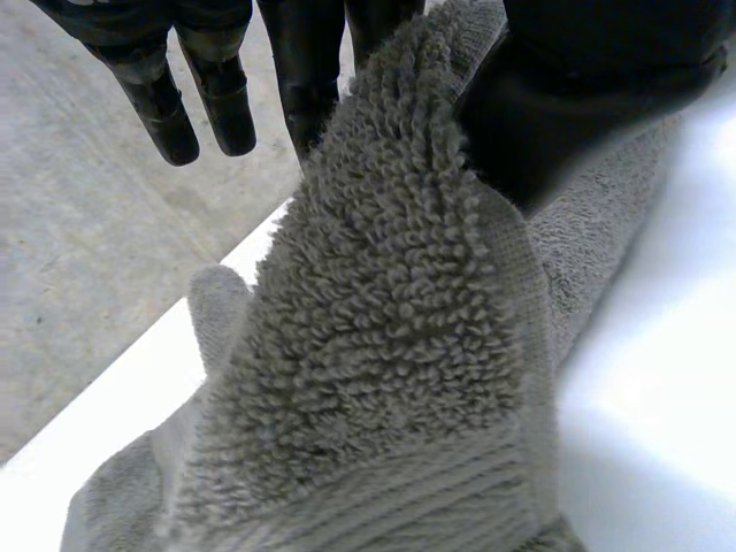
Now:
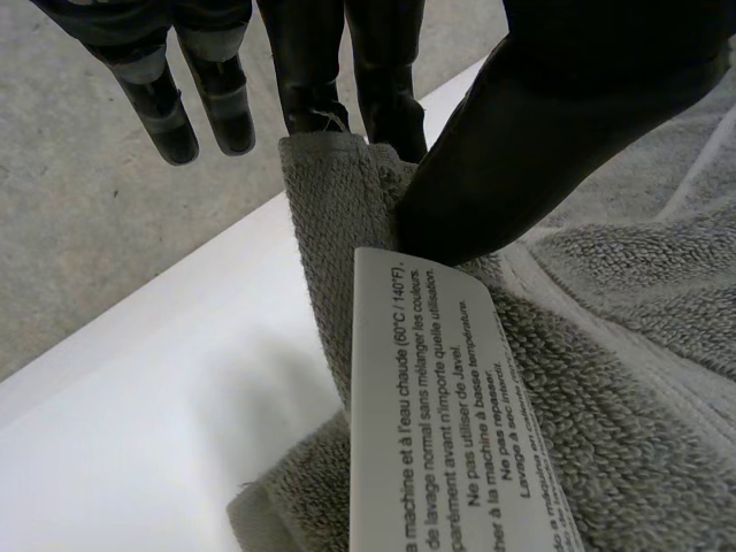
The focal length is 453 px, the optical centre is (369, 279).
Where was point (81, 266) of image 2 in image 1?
[16, 390]
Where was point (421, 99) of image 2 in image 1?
hidden
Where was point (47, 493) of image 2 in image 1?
out of view
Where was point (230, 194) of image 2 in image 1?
[148, 297]
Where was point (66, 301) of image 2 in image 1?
[6, 425]
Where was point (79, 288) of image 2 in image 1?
[18, 410]
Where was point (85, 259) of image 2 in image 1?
[20, 383]
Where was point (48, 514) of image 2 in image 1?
out of view
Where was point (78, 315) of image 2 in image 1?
[20, 435]
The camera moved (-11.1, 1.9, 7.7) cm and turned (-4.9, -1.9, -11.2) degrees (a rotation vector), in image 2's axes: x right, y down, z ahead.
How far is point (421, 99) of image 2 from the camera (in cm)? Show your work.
Match in image 1: hidden, so can't triangulate
Depth by eye: about 69.5 cm
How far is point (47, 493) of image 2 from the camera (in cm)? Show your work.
Match in image 1: out of view, so can't triangulate
Depth by eye: about 24.7 cm
